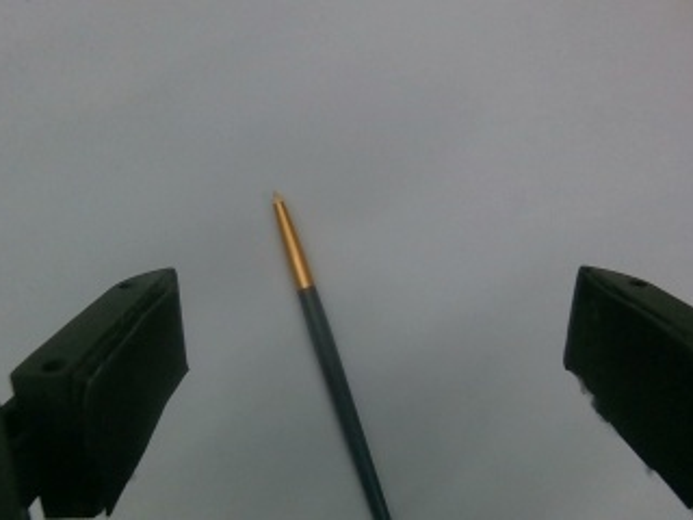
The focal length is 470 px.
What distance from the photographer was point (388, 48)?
0.697 feet

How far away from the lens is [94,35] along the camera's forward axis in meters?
0.192

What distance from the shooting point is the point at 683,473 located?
72 mm

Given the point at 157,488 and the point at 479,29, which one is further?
the point at 479,29

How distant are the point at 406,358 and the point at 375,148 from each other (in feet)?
0.290

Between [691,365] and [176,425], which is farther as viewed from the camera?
[176,425]

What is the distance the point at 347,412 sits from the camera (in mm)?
176

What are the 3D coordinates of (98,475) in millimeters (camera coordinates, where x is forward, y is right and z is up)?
(65, -35, -31)

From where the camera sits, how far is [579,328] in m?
0.094

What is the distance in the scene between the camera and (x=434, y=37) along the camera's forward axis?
0.217 meters

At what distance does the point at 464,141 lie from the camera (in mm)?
209

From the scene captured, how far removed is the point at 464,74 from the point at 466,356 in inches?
4.96

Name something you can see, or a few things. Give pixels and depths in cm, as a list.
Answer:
- thin brush (325, 347): 18.0 cm

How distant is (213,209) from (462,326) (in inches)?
4.34

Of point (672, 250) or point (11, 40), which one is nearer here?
point (11, 40)

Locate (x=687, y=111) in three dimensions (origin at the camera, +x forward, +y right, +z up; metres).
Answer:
(0.231, 0.164, 0.071)

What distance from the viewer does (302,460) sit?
172 millimetres

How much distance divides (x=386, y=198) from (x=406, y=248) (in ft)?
0.074
